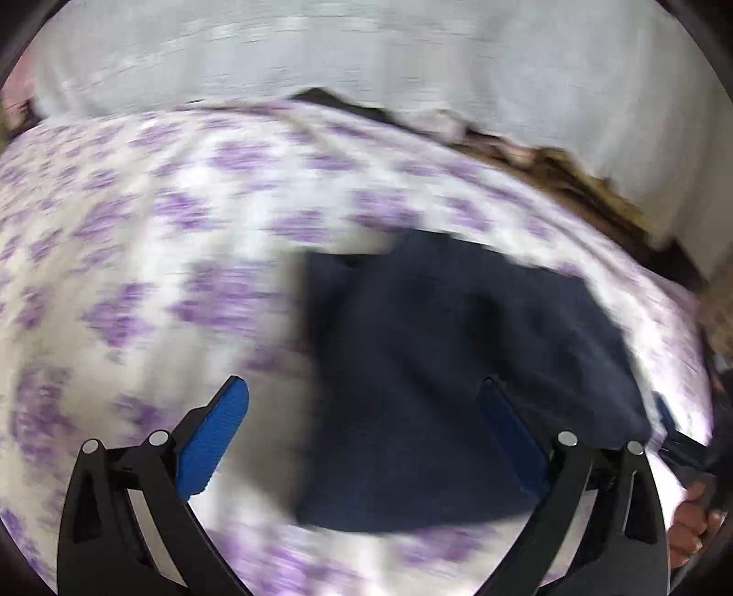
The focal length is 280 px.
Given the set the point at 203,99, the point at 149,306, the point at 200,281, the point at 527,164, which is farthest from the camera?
the point at 527,164

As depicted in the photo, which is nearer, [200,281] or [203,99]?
[200,281]

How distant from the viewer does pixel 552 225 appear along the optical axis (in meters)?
0.302

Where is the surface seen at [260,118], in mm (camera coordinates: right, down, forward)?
(-142, -252, 312)

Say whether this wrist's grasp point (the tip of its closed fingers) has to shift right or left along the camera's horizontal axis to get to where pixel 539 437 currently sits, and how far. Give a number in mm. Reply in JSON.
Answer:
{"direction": "right", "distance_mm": 53}

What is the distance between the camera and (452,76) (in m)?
0.339

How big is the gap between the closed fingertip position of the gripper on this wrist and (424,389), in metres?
0.045

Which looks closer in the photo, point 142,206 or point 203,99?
point 142,206

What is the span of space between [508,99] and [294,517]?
0.574m

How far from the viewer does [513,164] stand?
17.86 inches

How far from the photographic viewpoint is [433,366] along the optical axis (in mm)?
168

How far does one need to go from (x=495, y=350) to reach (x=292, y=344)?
5.58 inches

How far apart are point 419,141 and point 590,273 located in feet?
0.936

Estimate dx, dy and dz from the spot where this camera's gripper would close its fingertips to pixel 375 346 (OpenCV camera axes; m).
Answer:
(0.008, -0.008, 0.034)

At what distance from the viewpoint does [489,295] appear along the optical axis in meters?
0.224

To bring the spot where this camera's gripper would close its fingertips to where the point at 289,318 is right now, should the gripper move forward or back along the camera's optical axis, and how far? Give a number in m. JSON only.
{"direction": "forward", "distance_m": 0.042}

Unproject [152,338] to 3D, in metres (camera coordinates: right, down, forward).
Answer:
(-0.124, 0.022, 0.132)

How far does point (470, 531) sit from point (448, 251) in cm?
21.4

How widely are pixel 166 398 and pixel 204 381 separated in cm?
2.5

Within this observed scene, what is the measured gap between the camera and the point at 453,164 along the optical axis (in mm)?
314

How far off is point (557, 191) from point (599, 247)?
22.6 centimetres

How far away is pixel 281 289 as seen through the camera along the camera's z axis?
184 millimetres

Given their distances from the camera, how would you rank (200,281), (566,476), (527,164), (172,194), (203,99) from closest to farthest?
(566,476) → (200,281) → (172,194) → (203,99) → (527,164)

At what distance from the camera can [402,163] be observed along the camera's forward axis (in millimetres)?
299

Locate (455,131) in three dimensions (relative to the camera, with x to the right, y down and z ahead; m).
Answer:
(0.166, -0.306, 0.423)

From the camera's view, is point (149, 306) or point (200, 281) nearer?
point (149, 306)

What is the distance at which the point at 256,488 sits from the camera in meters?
0.105
